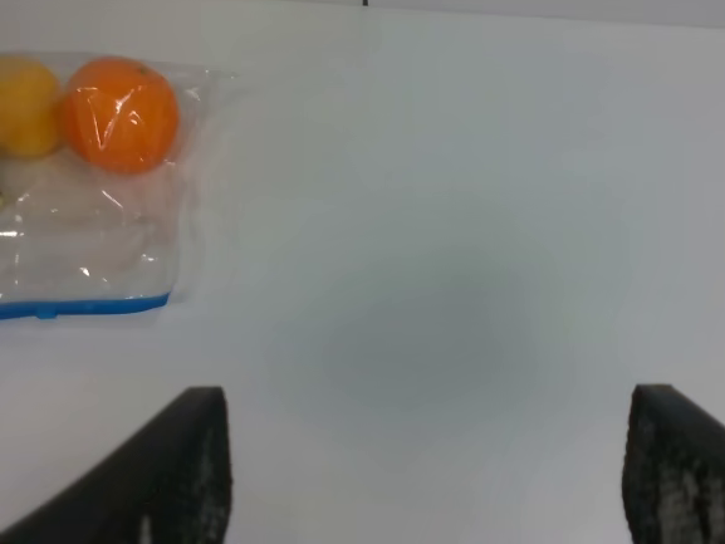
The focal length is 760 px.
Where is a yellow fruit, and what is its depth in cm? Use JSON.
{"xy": [29, 86], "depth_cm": 49.5}
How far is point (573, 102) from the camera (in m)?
0.590
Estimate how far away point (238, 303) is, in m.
0.458
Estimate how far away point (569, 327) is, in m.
0.455
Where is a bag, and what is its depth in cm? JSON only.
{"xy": [96, 130], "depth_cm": 48.7}
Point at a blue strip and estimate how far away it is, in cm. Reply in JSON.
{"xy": [45, 310], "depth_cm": 44.0}
